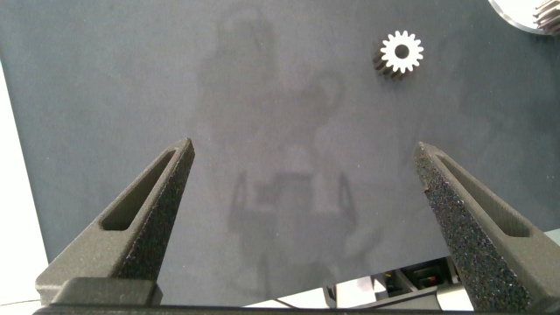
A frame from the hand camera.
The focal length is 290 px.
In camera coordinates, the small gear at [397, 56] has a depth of 11.7in.
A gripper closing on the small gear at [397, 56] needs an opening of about 1.6in.
